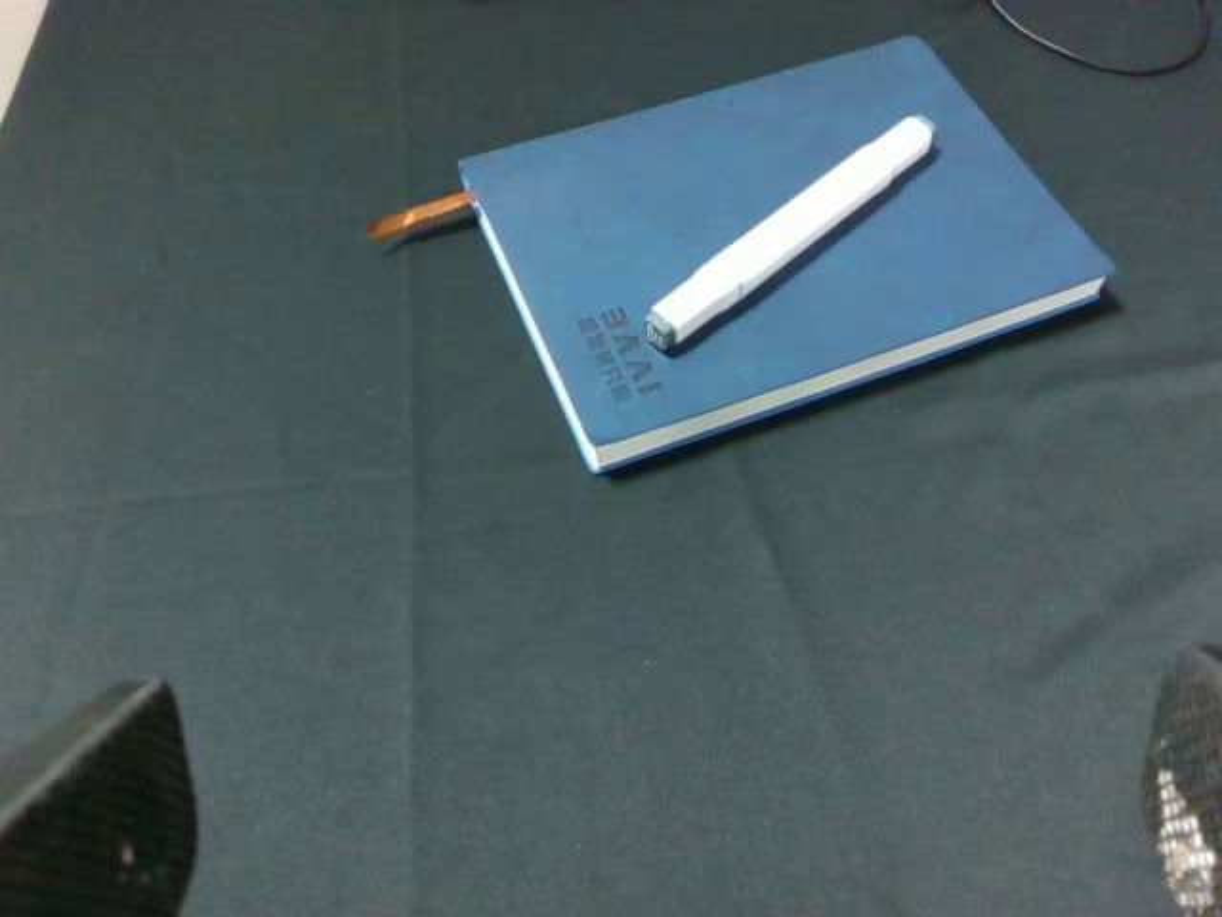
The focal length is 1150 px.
From the viewpoint of someone looking back toward the camera, is the blue notebook on their left or right? Format: JSON Answer: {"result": "left"}
Which half of the picture (left or right) would you mask so that the blue notebook disappears? Format: JSON Answer: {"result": "right"}
